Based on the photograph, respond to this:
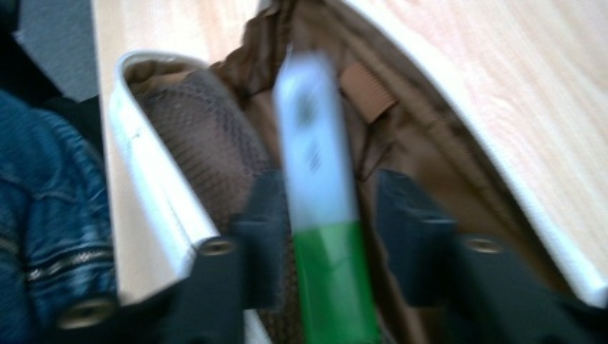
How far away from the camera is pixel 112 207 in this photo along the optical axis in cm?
20.1

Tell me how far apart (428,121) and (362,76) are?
33mm

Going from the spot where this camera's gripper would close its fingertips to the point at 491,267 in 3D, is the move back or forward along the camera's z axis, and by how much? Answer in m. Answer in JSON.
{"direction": "back", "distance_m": 0.052}

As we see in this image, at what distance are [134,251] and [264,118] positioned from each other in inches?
4.66

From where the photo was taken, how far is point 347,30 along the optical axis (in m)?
0.128

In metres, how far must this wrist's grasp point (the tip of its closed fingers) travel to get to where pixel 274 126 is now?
0.107

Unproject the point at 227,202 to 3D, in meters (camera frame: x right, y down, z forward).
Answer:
(-0.033, 0.014, 0.136)

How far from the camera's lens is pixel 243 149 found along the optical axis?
148 mm

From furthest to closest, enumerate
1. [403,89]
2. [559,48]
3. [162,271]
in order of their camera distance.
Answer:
[559,48] > [162,271] > [403,89]

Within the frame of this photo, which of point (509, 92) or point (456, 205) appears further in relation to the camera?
point (509, 92)

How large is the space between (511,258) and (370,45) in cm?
8.9

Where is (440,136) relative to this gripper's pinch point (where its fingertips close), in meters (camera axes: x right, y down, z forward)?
(0.041, -0.019, 0.000)

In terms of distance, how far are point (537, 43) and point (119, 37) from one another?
32.4cm

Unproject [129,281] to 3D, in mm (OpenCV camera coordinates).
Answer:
(-106, 67, 188)

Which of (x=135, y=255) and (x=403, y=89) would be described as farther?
(x=135, y=255)

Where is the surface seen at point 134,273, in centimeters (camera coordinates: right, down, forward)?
(-10.4, 6.2, 19.0)

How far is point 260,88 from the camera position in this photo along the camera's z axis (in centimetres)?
20.9

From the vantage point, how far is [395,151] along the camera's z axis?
0.125 metres

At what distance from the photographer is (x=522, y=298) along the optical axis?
0.053 meters

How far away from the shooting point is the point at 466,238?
0.228 ft

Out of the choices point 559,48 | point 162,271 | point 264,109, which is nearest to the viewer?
point 162,271

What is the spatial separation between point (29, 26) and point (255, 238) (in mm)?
1496

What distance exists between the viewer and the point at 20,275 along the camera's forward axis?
17.9 cm

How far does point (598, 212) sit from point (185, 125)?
251 millimetres

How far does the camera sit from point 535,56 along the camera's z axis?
233 millimetres

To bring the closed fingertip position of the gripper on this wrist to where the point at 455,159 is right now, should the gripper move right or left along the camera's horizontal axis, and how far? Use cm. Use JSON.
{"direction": "right", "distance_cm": 4.5}

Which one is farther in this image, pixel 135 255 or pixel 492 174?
pixel 135 255
